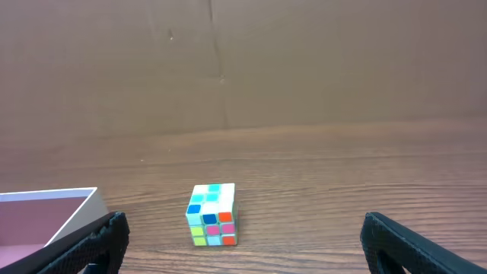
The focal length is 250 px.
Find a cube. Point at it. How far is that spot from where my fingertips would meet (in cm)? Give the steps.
Where the fingertips would meet: at (240, 226), depth ≈ 9.5 cm
Cube: at (211, 210), depth ≈ 30.2 cm
Forward = object depth - fingertip depth = 30.2 - 9.5 = 20.7 cm
Right of the fingertips ≈ -3.6 cm
Down from the fingertips ≈ 5.6 cm
Distance = sqrt(forward^2 + right^2 + down^2) = sqrt(20.7^2 + (-3.6)^2 + 5.6^2) = 21.7 cm
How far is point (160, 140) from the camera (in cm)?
63.7
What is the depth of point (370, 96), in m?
0.577
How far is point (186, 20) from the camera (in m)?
0.540
